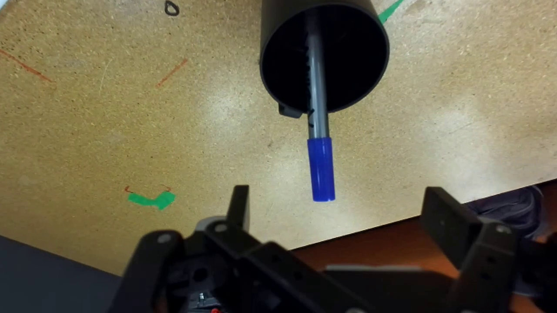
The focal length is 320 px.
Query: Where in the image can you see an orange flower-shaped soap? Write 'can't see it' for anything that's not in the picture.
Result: can't see it
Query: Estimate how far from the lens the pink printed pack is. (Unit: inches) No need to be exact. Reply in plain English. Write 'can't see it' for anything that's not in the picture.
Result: can't see it
